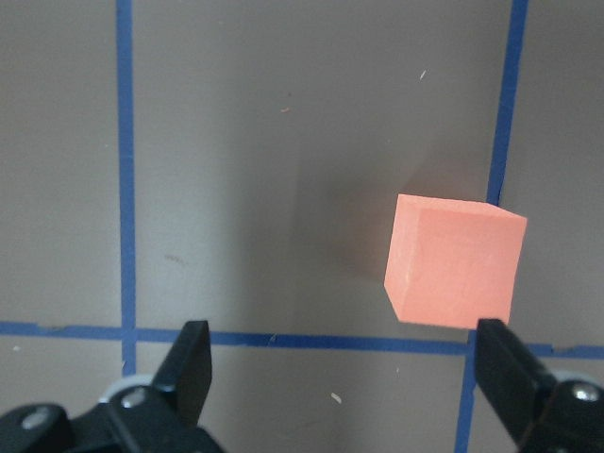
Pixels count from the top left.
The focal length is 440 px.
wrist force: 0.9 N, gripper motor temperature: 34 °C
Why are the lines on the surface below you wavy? They aren't wavy; they're straight.
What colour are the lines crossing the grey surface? Blue
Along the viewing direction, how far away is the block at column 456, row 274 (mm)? 236 millimetres.
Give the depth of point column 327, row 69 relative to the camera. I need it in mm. 276 millimetres.
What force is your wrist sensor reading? 0.9 N
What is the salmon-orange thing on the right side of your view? It is a plain block with flat sides.
